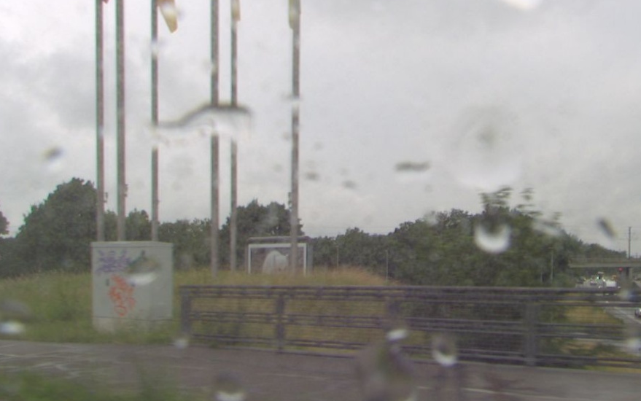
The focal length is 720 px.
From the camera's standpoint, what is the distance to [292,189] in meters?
28.4

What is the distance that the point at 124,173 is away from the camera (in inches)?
1049

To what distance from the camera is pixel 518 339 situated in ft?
38.4

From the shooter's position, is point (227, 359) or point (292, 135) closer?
point (227, 359)

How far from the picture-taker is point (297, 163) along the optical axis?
2829 cm

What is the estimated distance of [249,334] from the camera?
40.4 ft

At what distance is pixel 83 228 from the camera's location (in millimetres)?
79227

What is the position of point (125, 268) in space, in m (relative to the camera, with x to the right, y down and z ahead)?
(-4.40, 1.52, 16.56)

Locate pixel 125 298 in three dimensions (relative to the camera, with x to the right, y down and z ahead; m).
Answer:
(-4.41, 2.16, 16.52)

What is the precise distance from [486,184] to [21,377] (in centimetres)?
813

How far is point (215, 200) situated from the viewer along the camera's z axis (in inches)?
1020

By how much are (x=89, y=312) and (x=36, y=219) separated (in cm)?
6522

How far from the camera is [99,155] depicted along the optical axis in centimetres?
2974

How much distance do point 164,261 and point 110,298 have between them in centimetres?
171

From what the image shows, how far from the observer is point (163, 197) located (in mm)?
32962

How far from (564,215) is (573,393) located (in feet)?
20.7

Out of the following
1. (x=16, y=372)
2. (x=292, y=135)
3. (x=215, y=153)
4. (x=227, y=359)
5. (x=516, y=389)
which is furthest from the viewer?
(x=292, y=135)

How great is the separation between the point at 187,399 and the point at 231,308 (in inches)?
207

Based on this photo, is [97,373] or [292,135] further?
[292,135]

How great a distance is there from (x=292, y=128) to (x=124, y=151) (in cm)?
627

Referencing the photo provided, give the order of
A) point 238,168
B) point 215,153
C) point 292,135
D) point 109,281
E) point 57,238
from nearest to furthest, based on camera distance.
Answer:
point 109,281 → point 215,153 → point 292,135 → point 238,168 → point 57,238

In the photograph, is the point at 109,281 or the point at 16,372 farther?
the point at 109,281

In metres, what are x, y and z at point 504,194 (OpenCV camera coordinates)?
(3.37, -0.10, 12.99)
